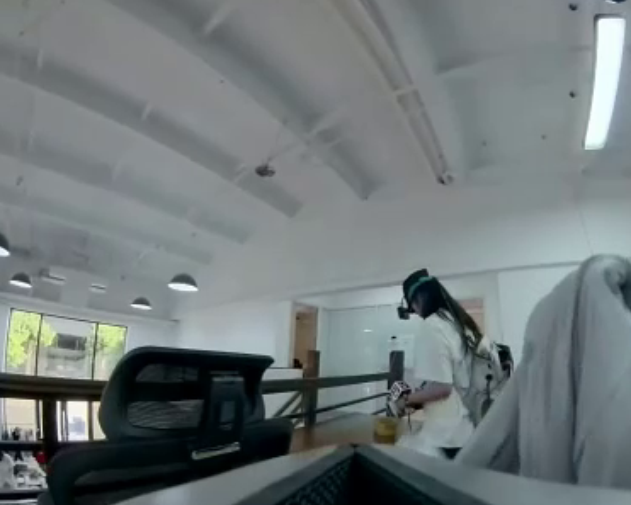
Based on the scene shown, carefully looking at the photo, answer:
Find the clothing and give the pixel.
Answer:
[591,386]

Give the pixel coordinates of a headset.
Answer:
[415, 284]

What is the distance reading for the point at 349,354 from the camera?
5290mm

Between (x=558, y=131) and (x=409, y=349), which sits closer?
(x=558, y=131)

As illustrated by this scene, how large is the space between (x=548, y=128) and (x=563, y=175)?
700 mm

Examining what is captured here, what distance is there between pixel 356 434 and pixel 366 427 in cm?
18.6

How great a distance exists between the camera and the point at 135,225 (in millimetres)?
4885

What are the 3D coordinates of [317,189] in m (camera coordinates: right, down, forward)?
(0.018, -1.022, 4.245)

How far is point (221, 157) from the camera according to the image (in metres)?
3.773

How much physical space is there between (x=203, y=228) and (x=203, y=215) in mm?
258

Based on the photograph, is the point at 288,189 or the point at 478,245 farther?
the point at 288,189

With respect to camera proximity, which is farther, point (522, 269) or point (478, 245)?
point (478, 245)

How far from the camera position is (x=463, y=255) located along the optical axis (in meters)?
2.845

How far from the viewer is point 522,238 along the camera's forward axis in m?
2.455

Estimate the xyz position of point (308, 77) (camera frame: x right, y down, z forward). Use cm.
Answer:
(-10.4, -175.9, 246.0)

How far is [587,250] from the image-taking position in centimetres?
194.3

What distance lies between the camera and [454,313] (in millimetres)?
1039

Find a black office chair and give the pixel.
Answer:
[177,405]

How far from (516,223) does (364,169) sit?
82.99 inches

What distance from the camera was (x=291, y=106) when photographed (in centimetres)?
281.8
